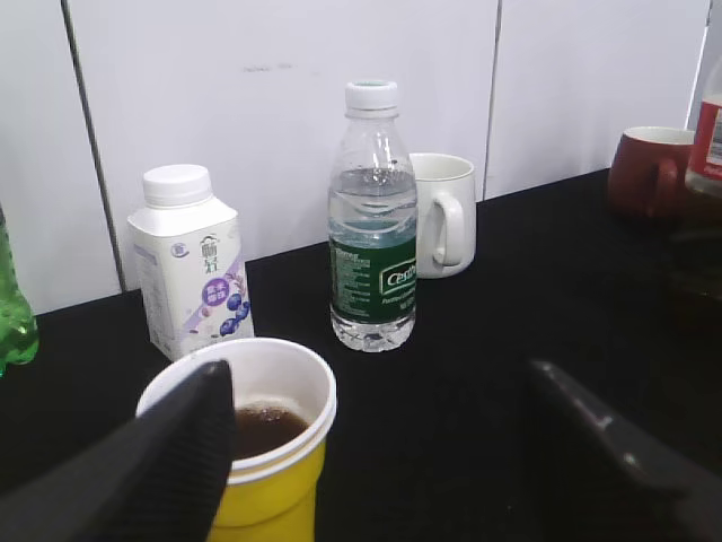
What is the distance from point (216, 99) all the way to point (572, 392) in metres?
0.420

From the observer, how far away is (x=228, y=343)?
23.8 centimetres

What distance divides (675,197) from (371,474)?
431mm

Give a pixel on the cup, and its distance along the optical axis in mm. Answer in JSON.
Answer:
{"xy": [281, 498], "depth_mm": 191}

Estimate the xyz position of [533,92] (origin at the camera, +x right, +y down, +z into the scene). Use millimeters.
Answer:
(198, -184, 642)

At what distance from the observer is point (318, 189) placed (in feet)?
1.748

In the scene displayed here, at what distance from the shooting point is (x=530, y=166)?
0.683m

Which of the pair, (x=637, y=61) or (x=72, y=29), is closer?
(x=72, y=29)

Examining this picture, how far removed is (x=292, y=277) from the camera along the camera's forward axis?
18.43 inches

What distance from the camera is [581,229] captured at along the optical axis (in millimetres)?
558

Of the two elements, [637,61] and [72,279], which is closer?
[72,279]

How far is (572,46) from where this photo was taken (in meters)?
0.651

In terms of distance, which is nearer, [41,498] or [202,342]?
[41,498]

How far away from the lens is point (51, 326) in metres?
0.404

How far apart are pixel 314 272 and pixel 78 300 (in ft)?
0.614

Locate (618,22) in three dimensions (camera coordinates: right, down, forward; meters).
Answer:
(0.313, -0.280, 0.681)

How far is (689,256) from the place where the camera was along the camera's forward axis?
377mm

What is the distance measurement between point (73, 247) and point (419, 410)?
0.294 metres
